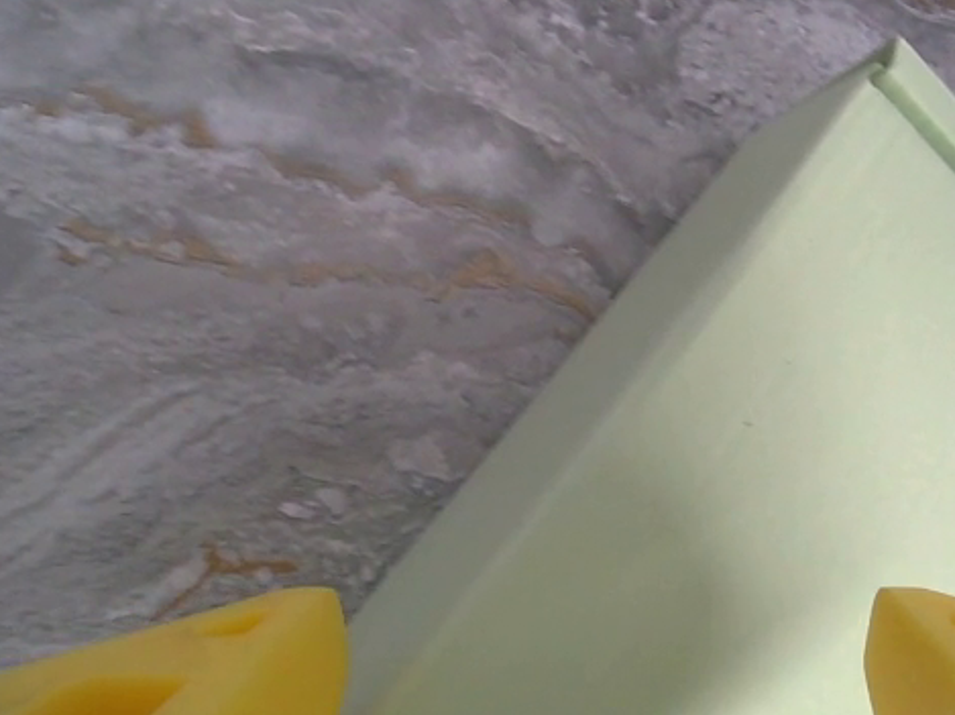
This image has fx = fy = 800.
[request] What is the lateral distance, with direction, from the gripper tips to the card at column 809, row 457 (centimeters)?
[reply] I'd say 2.9 cm right.
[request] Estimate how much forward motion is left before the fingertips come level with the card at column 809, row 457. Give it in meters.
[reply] Looks like 0.026 m.
